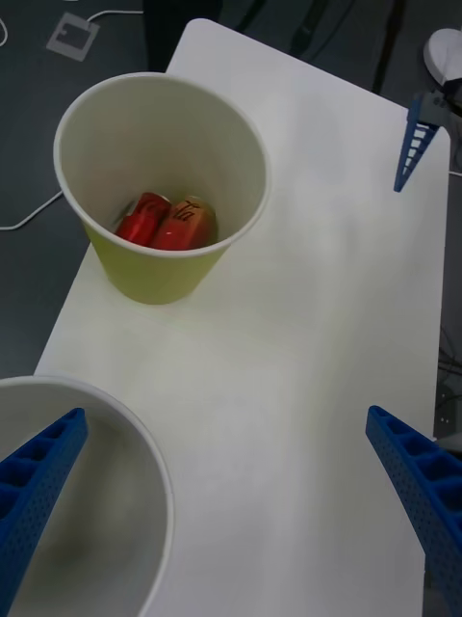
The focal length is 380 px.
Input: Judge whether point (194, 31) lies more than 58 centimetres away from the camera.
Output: Yes.
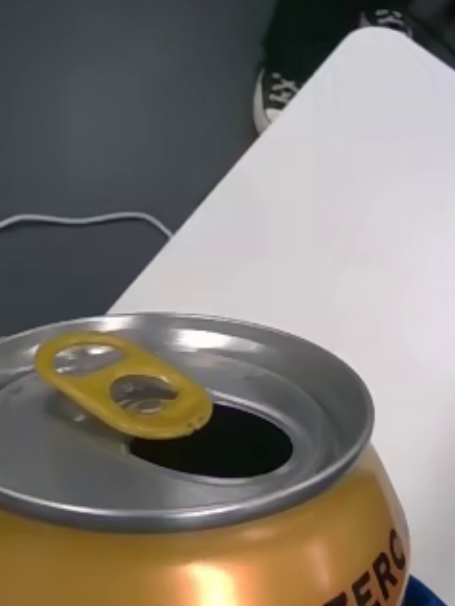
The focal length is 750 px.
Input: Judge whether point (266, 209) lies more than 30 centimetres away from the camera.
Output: Yes.
